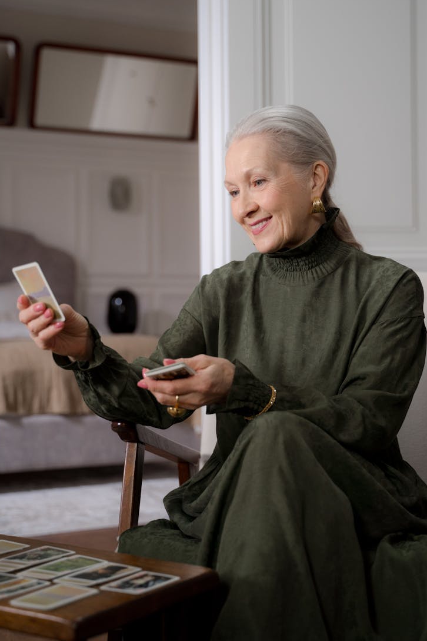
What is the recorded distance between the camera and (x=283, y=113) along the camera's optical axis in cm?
173

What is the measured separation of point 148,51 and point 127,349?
3.49 metres

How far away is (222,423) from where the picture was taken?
1706mm

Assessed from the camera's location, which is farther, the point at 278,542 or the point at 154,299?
the point at 154,299

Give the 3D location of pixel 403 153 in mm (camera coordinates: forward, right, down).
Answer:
(2635, 637, -559)

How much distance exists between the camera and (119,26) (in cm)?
694

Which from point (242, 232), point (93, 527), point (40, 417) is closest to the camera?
point (242, 232)

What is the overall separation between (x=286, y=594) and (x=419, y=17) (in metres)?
2.13

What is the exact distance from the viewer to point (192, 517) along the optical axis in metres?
1.67

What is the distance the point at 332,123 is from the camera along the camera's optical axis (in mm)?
2553

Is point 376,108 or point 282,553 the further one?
point 376,108

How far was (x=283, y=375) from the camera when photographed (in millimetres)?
1728

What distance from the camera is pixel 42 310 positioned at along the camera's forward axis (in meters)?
1.47

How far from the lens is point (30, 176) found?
6656mm

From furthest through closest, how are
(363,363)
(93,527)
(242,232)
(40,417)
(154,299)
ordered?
1. (154,299)
2. (40,417)
3. (93,527)
4. (242,232)
5. (363,363)

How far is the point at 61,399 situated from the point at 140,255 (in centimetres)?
283

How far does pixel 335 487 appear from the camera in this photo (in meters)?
1.30

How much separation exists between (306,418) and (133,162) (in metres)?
5.91

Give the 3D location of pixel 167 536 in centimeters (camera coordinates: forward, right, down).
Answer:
(159, -9, 44)

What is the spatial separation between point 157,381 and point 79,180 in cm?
570

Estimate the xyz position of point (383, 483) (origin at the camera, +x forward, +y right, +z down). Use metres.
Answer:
(1.49, 0.32, 0.31)

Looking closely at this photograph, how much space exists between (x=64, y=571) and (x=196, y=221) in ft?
20.3
